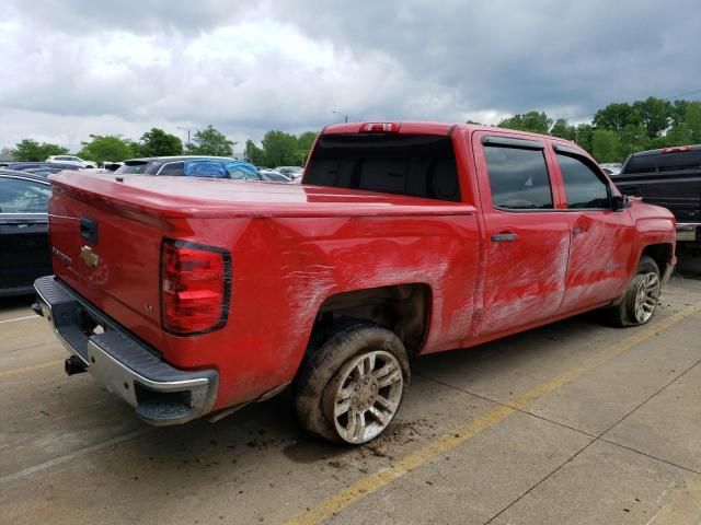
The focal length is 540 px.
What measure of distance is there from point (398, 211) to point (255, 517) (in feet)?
5.57

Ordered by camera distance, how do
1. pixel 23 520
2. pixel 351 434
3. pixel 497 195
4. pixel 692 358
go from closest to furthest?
pixel 23 520
pixel 351 434
pixel 497 195
pixel 692 358

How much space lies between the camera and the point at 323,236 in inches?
103

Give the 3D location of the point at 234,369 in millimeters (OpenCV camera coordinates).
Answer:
(-531, 491, 2471)

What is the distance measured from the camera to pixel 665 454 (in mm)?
3164

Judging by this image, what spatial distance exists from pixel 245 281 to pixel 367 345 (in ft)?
3.06

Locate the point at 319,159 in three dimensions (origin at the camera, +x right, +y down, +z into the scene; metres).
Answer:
(-0.28, -0.91, 4.74)

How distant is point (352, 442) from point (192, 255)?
1521 mm

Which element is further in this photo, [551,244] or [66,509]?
[551,244]

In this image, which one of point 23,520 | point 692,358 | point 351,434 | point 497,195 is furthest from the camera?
point 692,358

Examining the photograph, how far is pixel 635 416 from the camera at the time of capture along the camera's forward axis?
365 centimetres

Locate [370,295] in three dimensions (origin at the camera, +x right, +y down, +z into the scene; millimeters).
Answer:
(118, 195, 3141)

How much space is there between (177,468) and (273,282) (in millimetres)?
1286

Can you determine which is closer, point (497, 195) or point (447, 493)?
point (447, 493)

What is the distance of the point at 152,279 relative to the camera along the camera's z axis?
241 centimetres

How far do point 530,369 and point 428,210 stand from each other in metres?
2.12

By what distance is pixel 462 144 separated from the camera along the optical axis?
355 centimetres

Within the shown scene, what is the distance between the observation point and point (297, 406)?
9.66 ft

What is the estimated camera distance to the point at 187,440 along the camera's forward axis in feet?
10.7

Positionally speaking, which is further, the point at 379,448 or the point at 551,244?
the point at 551,244

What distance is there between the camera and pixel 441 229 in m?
3.19

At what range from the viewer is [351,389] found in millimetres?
3041

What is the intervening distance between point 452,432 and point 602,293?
7.81ft
